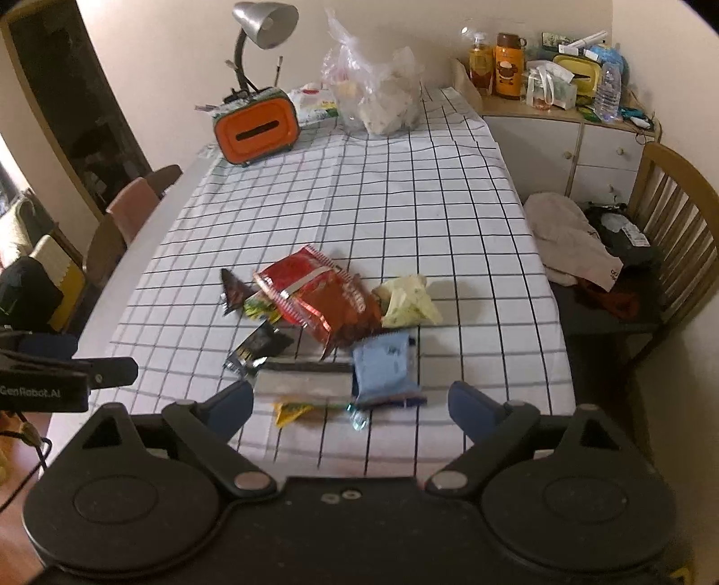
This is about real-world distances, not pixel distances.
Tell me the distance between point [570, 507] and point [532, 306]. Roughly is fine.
38 cm or so.
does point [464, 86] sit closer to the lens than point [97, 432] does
no
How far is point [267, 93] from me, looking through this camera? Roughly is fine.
Its depth is about 63 cm.
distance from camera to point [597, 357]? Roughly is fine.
Estimated at 68 cm.
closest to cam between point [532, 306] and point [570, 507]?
Looks like point [570, 507].
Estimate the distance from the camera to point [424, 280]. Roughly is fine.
Point [424, 280] sits about 38 cm away.
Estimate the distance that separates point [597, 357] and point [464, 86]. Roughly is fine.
About 80 cm, straight-line.
